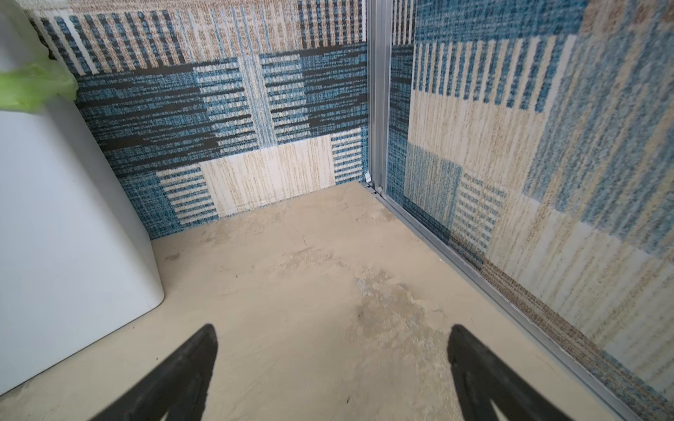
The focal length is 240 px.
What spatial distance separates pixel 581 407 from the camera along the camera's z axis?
0.636 ft

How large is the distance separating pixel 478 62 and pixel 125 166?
1.743 ft

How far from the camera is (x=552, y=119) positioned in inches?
8.92

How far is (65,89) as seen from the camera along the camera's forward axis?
8.32 inches

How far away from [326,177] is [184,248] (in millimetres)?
297

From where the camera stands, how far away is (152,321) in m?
0.293

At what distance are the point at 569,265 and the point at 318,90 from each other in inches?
16.83

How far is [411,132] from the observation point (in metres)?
0.429

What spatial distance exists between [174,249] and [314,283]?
258mm

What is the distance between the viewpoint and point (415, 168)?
44.3 centimetres

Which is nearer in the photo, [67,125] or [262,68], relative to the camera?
[67,125]

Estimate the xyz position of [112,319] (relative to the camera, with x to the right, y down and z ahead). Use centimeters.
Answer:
(-25.7, 12.1, 27.6)

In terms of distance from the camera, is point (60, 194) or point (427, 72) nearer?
point (60, 194)

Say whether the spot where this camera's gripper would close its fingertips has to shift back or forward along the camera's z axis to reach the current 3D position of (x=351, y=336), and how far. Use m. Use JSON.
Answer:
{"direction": "forward", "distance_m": 0.165}

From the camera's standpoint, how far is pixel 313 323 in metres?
0.275

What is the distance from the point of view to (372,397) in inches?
8.40

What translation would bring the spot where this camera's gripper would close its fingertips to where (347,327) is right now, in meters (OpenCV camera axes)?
(0.017, 0.075, 0.173)

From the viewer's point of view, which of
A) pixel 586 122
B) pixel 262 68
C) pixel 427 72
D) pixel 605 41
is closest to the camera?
pixel 605 41

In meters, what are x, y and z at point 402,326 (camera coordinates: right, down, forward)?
(0.077, 0.123, 0.263)

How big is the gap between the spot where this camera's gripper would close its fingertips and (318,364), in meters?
0.175

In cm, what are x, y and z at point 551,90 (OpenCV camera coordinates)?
(20.3, -10.3, 22.1)

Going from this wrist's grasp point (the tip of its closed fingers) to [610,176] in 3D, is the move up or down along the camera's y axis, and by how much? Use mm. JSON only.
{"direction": "up", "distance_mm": 75}

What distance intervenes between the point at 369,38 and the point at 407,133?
6.76 inches

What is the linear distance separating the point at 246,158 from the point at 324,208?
0.174m

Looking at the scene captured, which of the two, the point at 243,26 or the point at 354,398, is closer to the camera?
the point at 354,398

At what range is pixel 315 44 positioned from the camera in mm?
409

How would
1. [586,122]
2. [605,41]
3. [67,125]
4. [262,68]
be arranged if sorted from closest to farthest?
[605,41] → [586,122] → [67,125] → [262,68]
